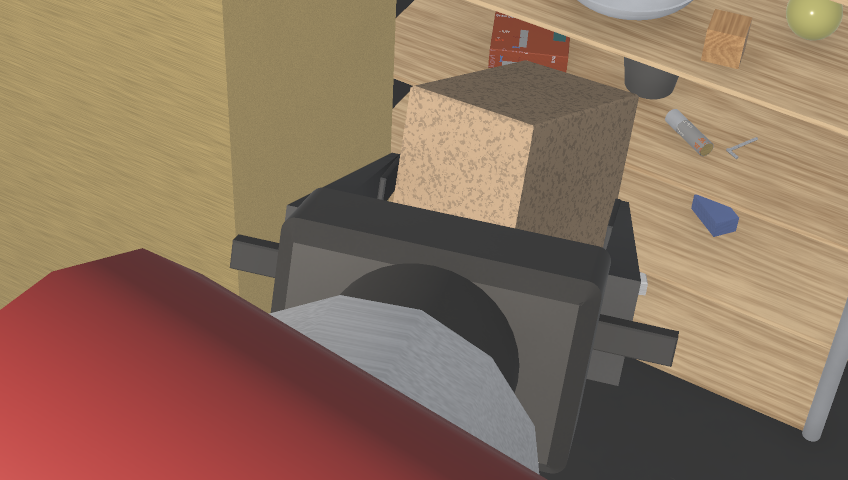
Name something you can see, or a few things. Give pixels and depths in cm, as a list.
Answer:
- box [518, 149]: 47.4 cm

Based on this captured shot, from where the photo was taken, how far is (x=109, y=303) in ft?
0.81

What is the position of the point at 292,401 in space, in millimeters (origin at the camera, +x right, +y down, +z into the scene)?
(-21, 26, 236)

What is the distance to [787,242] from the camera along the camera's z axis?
1.72 metres

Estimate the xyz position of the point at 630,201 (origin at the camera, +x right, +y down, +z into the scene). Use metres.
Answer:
(0.244, -0.045, 1.760)

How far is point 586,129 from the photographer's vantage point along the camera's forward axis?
501mm

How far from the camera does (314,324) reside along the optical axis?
295 millimetres

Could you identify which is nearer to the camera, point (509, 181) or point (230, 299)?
point (230, 299)

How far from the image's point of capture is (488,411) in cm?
29.1

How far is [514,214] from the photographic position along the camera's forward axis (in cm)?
48.1

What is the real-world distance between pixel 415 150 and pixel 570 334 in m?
0.15

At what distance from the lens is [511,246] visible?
1.250 feet

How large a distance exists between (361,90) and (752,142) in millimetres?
437

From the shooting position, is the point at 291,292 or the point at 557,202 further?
the point at 557,202

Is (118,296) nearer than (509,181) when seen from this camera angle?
Yes

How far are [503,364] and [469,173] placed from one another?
5.73 inches

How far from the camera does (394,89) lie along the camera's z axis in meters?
2.13

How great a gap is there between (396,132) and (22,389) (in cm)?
161.0
